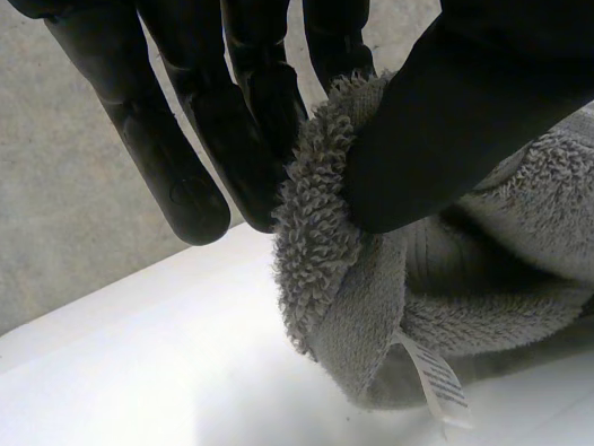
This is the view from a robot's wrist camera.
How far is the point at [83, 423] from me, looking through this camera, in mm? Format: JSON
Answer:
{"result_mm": 339}
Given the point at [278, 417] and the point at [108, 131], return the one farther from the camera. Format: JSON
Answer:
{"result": "point at [108, 131]"}
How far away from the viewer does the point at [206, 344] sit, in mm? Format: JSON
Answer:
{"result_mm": 377}
